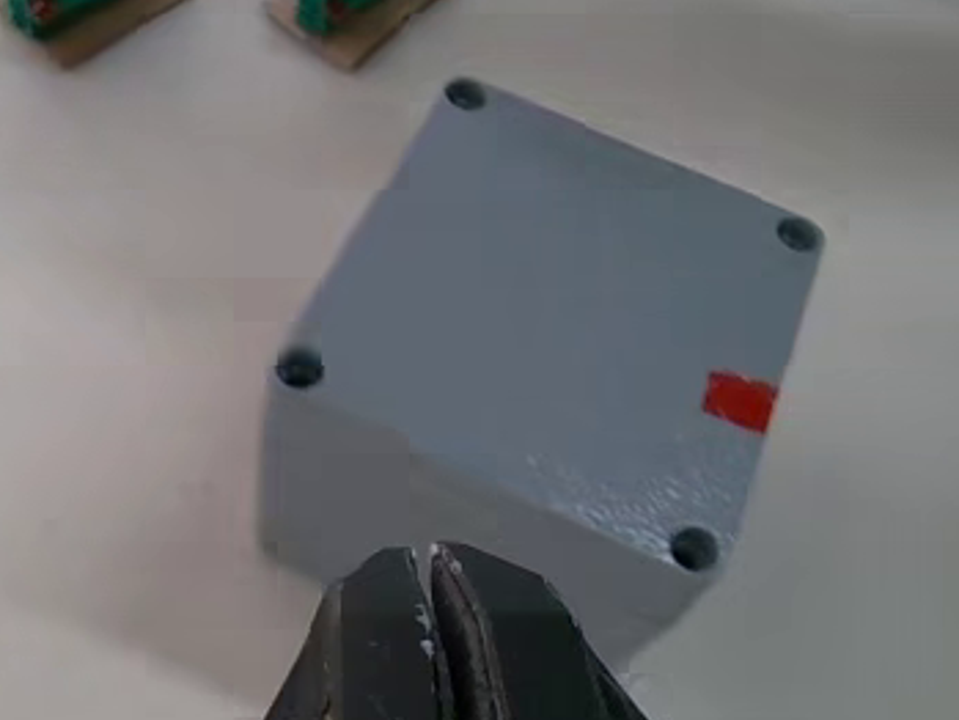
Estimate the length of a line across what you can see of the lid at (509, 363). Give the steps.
True size ~ 7.1 cm
Edge pixels: (306, 303), (764, 440)
Size in pixels = sqrt((764 - 306)**2 + (440 - 303)**2) = 478 px
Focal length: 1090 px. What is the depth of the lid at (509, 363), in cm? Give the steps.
Depth = focal length * true size / size in pixels = 1090 * 7.1 / 478 = 16.2 cm
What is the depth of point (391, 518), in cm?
17.2
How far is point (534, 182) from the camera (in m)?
0.181
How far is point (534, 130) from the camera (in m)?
0.187
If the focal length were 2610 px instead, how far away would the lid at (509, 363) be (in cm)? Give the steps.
Depth = focal length * true size / size in pixels = 2610 * 7.1 / 478 = 38.8 cm
